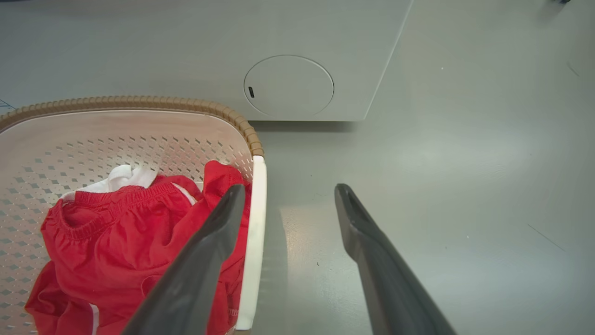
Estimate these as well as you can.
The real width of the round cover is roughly 10.3 cm.
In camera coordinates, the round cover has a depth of 26.3 cm.
